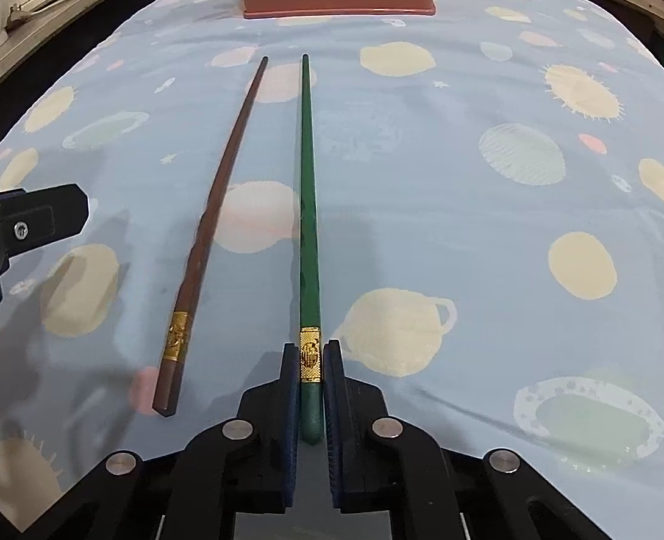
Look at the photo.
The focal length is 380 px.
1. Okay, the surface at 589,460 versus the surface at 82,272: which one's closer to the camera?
The surface at 589,460.
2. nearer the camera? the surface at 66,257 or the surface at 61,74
The surface at 66,257.
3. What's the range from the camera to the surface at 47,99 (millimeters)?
275 mm.
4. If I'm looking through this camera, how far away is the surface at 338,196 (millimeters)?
167 mm.
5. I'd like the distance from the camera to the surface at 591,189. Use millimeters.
159 mm.
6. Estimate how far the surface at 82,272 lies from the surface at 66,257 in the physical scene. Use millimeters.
18 mm.
